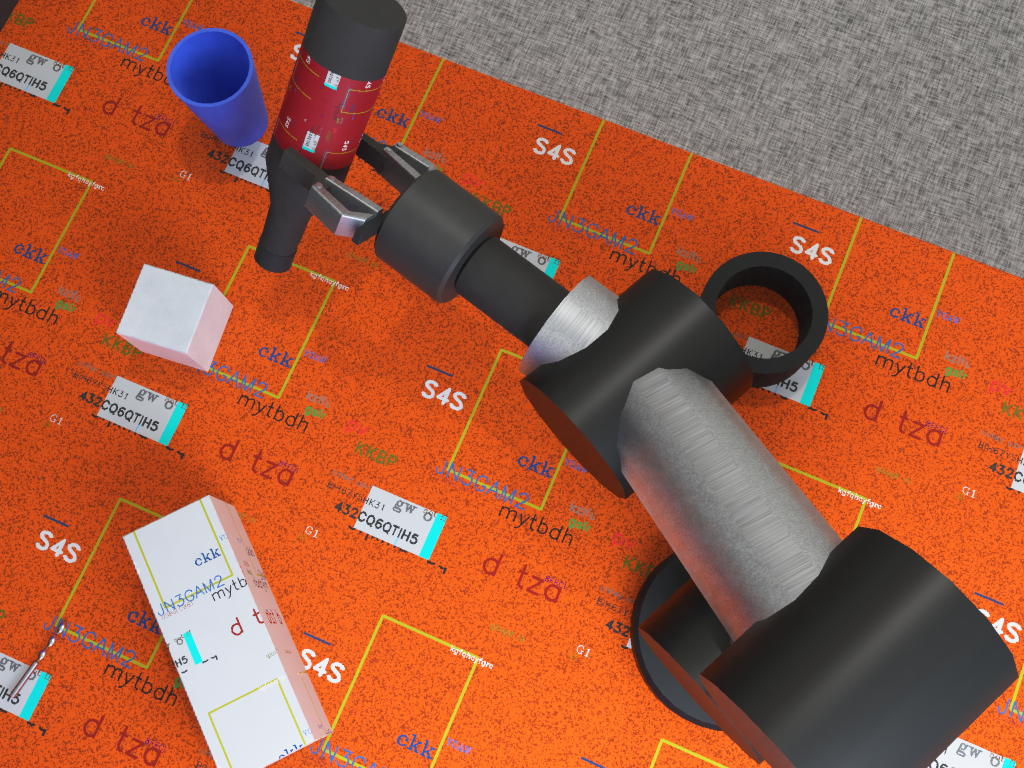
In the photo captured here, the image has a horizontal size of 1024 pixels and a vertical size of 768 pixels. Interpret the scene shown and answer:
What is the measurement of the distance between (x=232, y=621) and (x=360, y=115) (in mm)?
372

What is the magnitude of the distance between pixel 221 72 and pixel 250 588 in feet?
1.43

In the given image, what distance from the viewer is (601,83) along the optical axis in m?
1.70

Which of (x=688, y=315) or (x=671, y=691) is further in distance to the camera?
(x=671, y=691)

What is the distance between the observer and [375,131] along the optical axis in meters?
0.96

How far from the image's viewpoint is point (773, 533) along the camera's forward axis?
602mm

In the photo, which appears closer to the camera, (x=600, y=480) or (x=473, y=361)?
(x=600, y=480)

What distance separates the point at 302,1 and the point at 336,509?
3.707 feet

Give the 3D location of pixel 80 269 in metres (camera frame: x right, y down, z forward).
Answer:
(-0.369, -0.098, 0.940)

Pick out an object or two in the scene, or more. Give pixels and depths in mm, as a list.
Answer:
- bottle [326, 109]: 748 mm
- cube [175, 317]: 865 mm

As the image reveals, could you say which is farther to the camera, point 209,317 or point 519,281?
point 209,317

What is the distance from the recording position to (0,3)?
38.56 inches

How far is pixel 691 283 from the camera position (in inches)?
36.37

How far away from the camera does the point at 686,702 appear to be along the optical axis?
0.81 meters

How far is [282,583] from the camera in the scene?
2.870ft

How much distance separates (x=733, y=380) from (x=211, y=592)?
403 millimetres

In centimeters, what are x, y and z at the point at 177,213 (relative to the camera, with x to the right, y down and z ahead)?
(-28.9, -14.7, 94.9)

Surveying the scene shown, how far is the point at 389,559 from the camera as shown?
877 mm
